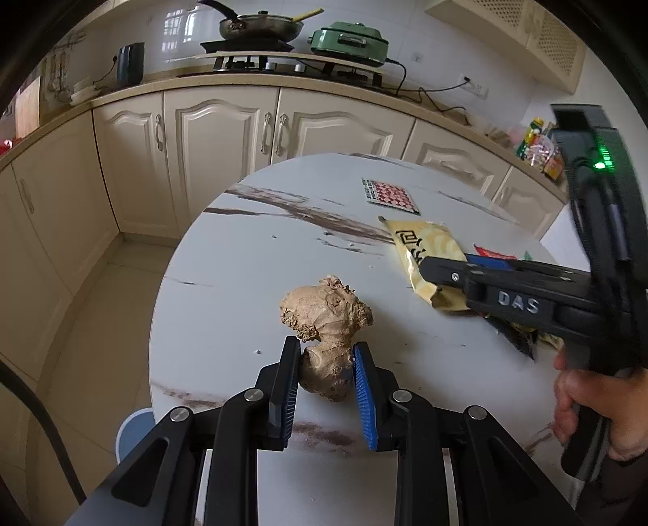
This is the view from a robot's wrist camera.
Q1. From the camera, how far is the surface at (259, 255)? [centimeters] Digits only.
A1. 21.6

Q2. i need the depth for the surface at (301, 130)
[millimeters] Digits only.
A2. 677

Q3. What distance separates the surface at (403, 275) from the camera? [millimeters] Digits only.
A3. 235

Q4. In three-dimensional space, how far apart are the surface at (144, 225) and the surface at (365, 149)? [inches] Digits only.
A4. 40.0

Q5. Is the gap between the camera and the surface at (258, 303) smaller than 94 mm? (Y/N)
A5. N

